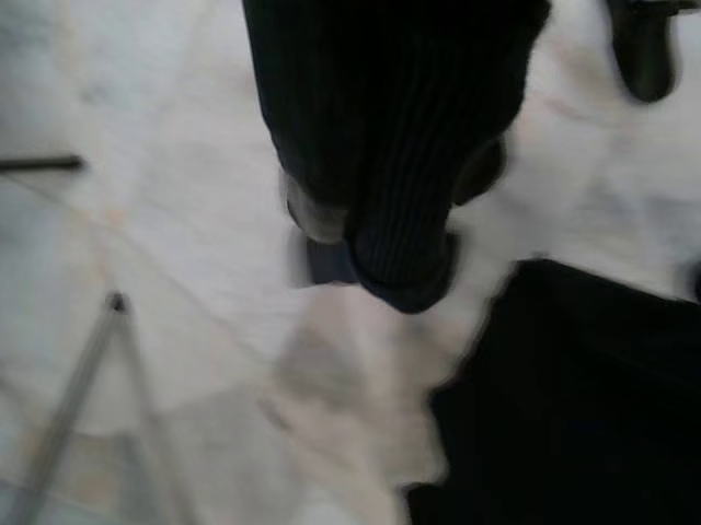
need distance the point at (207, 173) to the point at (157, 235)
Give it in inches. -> 4.8 inches
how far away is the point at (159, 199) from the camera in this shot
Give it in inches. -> I'd say 25.0 inches.
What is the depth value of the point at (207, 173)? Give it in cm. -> 62.3 centimetres or so.
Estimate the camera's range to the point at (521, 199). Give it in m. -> 0.582 metres, roughly.
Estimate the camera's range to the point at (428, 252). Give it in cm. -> The point at (428, 252) sits about 7.9 centimetres away.
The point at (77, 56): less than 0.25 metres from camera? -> No.
